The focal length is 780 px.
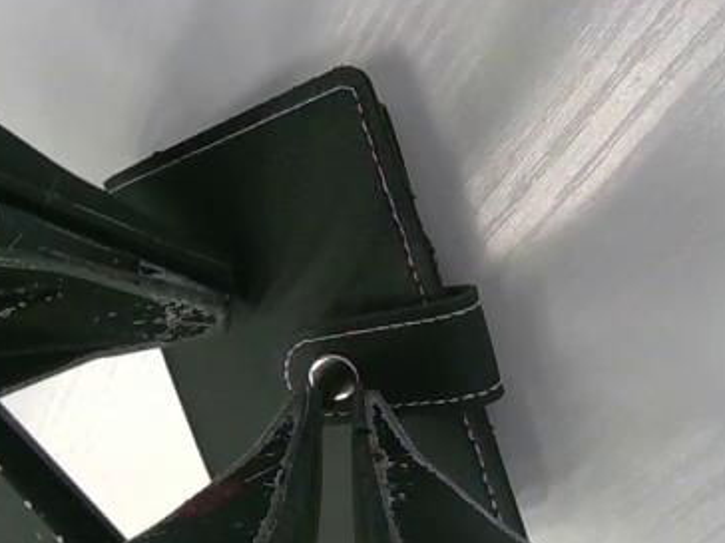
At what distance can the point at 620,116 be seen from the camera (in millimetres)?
135

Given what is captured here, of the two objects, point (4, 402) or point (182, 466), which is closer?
point (182, 466)

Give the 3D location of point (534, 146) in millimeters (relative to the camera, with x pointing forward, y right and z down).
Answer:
(144, 31, -23)

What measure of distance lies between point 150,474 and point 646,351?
14.5cm

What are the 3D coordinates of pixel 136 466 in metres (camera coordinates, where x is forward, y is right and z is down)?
(0.225, -0.066, 0.057)

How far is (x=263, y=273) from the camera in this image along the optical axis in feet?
0.537

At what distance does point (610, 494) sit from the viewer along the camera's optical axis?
0.506 feet

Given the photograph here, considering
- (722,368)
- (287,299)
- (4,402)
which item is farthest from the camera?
(4,402)

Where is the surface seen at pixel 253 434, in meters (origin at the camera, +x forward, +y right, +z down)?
(0.179, -0.025, 0.038)

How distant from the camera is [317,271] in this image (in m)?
0.157

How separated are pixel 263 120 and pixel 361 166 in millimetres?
23

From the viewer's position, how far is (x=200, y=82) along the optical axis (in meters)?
0.177

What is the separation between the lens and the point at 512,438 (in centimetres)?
16.1

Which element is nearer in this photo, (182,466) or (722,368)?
(722,368)

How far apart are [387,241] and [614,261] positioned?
4.1cm

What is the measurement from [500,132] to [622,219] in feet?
0.089

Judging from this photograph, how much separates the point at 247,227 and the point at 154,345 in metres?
0.031

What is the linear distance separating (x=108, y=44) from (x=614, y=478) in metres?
0.150

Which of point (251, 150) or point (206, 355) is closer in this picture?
point (251, 150)

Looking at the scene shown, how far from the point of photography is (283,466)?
0.102 m

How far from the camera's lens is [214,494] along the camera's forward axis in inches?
3.61

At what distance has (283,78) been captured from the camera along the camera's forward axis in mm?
166

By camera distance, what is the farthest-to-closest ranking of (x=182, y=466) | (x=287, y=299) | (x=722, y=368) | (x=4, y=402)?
(x=4, y=402) > (x=182, y=466) > (x=287, y=299) > (x=722, y=368)
